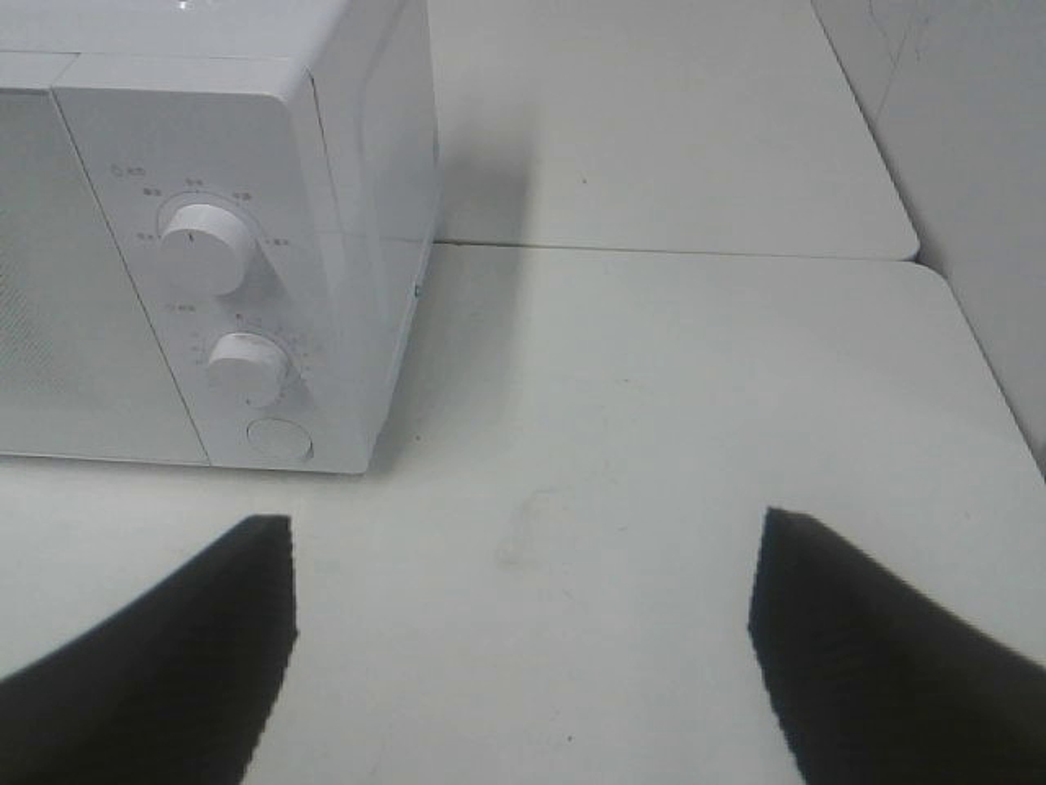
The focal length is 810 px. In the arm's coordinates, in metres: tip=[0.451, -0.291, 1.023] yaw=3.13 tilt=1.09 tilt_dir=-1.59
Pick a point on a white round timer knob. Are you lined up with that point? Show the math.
White round timer knob: pixel (249, 367)
Where the gripper would land, going straight down: below the picture
Error right in the picture ≈ -0.124 m
Error up in the picture ≈ 0.204 m
Picture right, in the arm's axes = (cos(yaw), sin(yaw)) = (cos(3.13), sin(3.13)) = (-1.000, 0.012)
Picture up, in the arm's axes = (-sin(yaw), cos(yaw)) = (-0.012, -1.000)
Move = error right * picture right + error up * picture up = -0.124 * (-1.000, 0.012) + 0.204 * (-0.012, -1.000) = (0.122, -0.205) m
New position = tip + move = (0.451, -0.291) + (0.122, -0.205) = (0.573, -0.496) m
Length of the move = sqrt(0.122^2 + (-0.205)^2) = 0.239 m
Lined up (within 0.02 m)? 0.239 >= 0.02, so no
